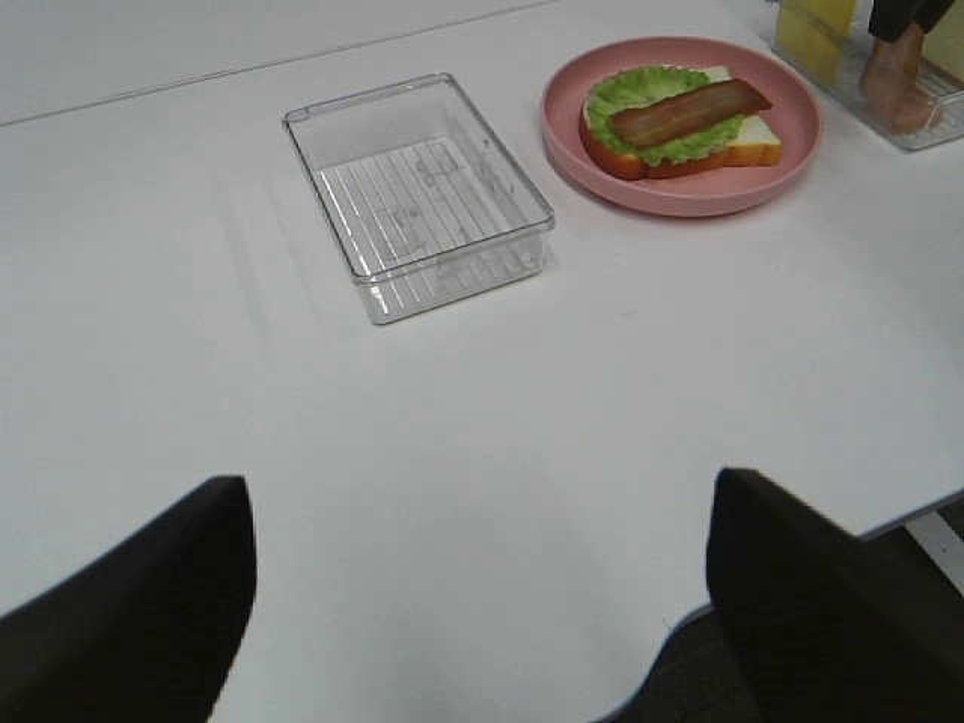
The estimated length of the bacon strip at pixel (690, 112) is 11.6 cm.
